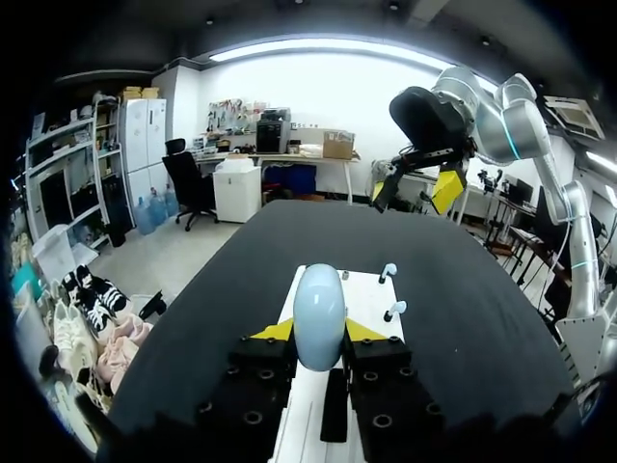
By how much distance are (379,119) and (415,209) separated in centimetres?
141.9

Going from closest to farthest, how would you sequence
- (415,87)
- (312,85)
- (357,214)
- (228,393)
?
(228,393) → (415,87) → (357,214) → (312,85)

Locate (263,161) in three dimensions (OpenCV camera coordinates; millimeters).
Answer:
(-822, -1135, 2597)

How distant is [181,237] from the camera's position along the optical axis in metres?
1.91

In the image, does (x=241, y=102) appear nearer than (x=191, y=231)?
No

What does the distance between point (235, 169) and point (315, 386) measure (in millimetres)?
2217

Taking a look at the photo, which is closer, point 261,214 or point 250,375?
point 250,375

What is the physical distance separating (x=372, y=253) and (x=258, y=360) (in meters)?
0.37

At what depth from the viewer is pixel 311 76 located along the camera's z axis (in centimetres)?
225.2

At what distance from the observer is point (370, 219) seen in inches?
22.71

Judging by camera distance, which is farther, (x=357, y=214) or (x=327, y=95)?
(x=327, y=95)

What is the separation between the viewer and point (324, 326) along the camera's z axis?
0.254 feet

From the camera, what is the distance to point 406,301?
292 mm

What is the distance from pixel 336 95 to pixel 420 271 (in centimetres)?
294.9

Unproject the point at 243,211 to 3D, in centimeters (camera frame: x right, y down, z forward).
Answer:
(-89.5, -35.3, 216.2)

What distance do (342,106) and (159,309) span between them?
3.05 metres

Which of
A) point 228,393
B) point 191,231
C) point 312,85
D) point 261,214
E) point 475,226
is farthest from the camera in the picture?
point 475,226

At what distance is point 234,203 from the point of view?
2.10m

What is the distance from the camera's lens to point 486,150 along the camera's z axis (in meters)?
0.25

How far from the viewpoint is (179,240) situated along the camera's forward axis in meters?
1.86

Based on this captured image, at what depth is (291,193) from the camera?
2.71 m

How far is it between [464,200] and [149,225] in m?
4.25

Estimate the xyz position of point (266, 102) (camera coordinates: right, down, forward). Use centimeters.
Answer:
(-85.9, -214.9, 249.3)
